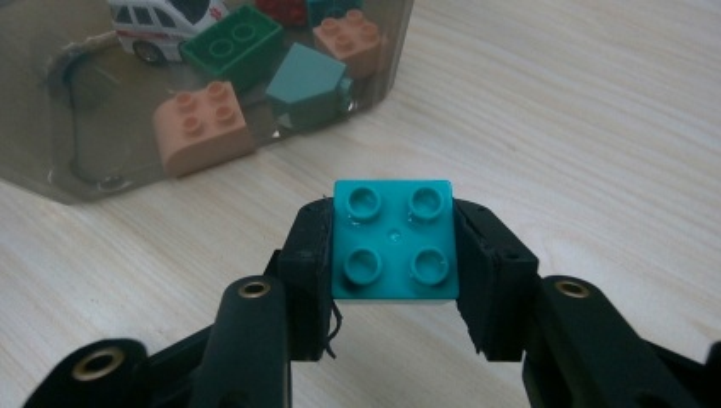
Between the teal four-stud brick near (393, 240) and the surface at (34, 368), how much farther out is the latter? About 6.3 cm.
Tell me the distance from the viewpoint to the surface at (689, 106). About 21.6 cm.
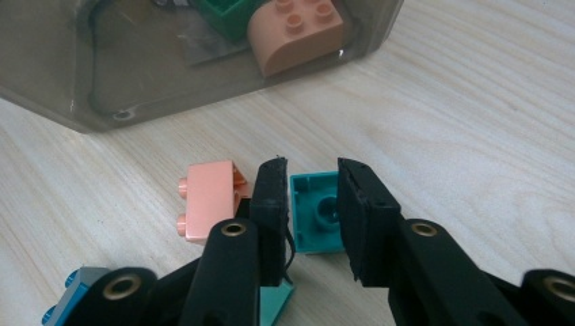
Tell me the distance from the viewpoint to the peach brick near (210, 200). About 11.7 cm.
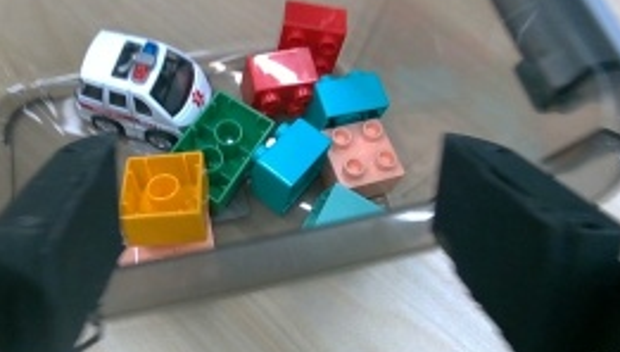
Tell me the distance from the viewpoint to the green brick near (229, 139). About 23.9 cm.
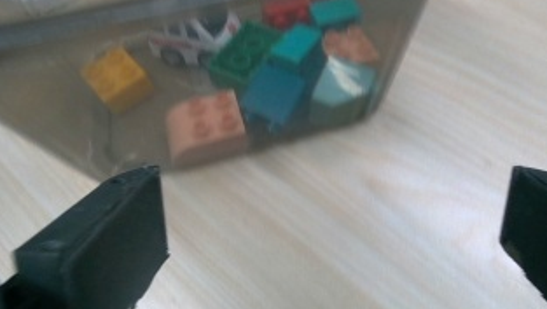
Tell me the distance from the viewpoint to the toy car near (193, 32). About 13.7 cm.
